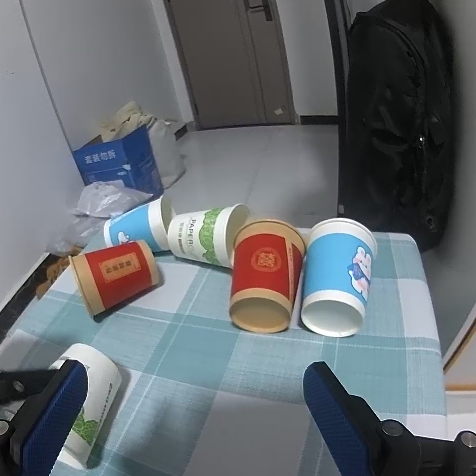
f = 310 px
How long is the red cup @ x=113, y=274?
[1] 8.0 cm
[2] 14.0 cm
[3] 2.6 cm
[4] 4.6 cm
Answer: [1] 8.0 cm
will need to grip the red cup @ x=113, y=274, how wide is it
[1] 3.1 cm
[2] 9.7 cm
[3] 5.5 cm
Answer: [3] 5.5 cm
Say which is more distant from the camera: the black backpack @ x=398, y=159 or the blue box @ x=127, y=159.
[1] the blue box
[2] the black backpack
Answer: [1] the blue box
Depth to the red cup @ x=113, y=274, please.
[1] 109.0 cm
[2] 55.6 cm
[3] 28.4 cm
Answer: [3] 28.4 cm
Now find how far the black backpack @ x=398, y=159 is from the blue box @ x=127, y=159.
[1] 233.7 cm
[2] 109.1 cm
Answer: [2] 109.1 cm
